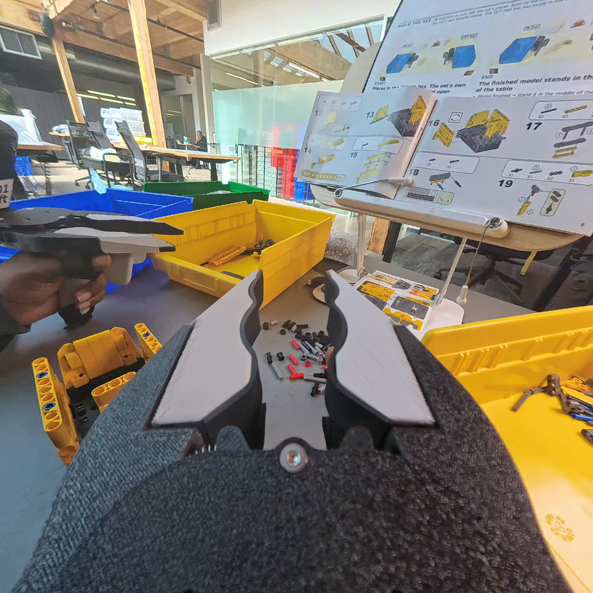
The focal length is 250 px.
Input: I want the depth gap: how far behind the spot at (94, 509) is the spot at (149, 16), in inches?
Output: About 189 inches.
Input: I want the depth gap: how far behind the spot at (1, 584) is the spot at (129, 193), in inches?
Output: About 17 inches.
Input: I want the depth gap: how far behind the spot at (42, 473) is the spot at (258, 99), in inches?
Output: About 179 inches.
Input: the depth at the spot at (510, 25), in inches?
Output: About 11 inches.
